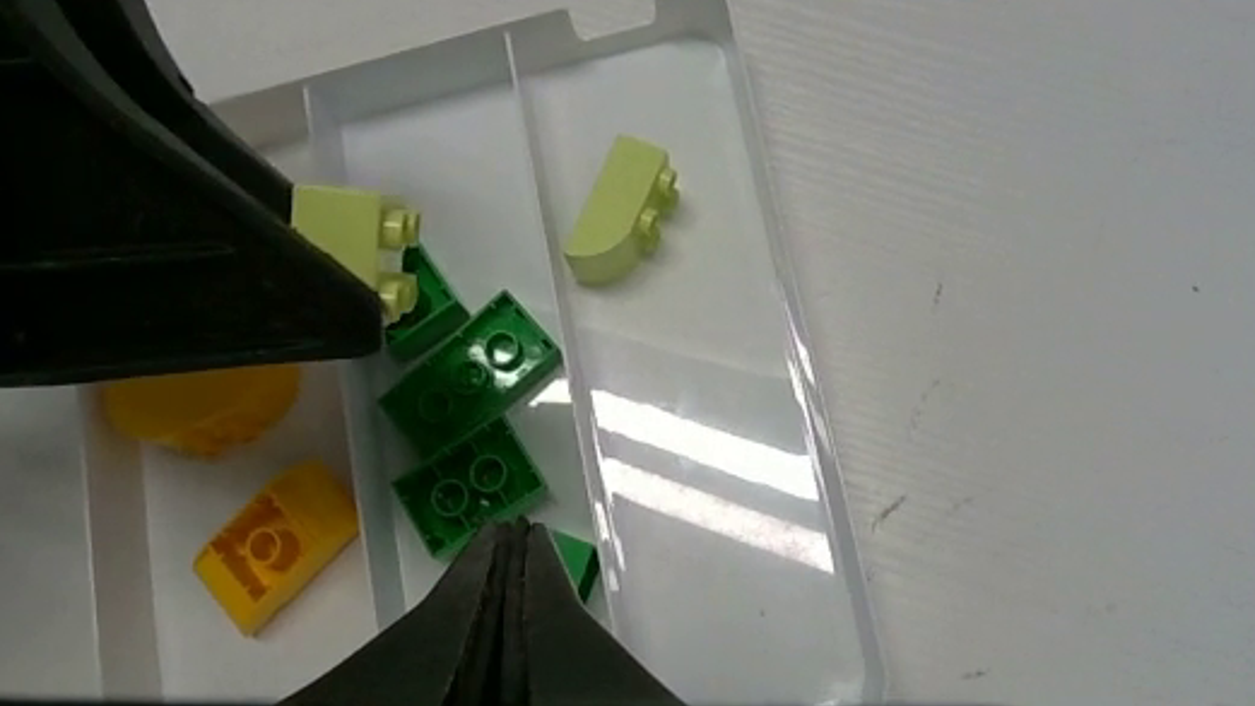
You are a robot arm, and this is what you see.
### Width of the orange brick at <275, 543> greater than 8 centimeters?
no

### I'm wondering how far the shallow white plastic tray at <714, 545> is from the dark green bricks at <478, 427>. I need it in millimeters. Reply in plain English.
Straight-line distance, the dark green bricks at <478, 427> to the shallow white plastic tray at <714, 545>: 93 millimeters.

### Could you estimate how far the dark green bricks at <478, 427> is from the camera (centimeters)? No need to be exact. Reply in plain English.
The dark green bricks at <478, 427> is at a depth of 33 centimeters.

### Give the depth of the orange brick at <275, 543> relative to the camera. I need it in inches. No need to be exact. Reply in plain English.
In this image, the depth of the orange brick at <275, 543> is roughly 14 inches.

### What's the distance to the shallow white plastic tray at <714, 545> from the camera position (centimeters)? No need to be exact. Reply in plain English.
The shallow white plastic tray at <714, 545> sits 33 centimeters from the camera.

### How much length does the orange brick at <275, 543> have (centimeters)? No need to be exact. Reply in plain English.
The length of the orange brick at <275, 543> is about 6 centimeters.

